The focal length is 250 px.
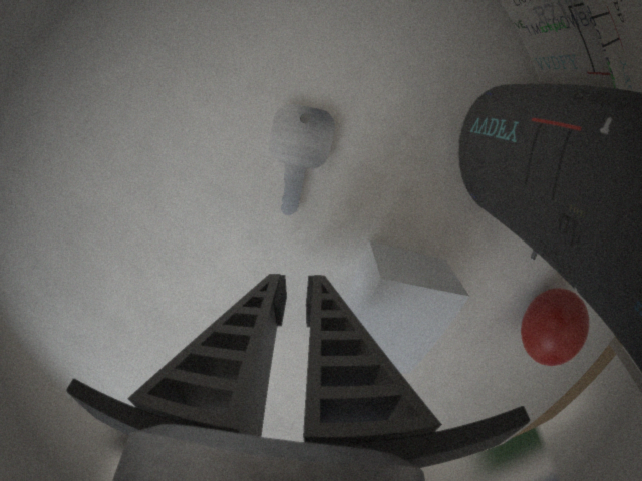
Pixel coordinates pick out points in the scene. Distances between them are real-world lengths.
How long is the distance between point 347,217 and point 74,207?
181mm

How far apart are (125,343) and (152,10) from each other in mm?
260

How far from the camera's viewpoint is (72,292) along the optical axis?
0.501ft

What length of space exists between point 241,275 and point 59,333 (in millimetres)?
343

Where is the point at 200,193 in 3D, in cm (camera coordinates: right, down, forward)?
(-5.8, -2.2, 11.1)

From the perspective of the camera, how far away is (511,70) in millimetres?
77

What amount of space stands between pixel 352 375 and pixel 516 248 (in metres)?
0.128

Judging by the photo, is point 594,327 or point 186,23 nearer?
point 186,23

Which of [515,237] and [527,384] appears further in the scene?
[527,384]

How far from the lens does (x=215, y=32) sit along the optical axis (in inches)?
2.97

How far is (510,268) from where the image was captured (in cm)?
12.8

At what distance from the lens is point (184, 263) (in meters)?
0.130

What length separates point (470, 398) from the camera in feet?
0.699

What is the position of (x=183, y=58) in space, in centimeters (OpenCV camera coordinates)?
(-6.1, -8.1, 8.0)

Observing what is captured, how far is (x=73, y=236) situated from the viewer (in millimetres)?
124

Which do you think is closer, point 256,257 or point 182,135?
point 182,135

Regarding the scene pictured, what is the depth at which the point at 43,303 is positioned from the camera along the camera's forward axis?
17.1cm
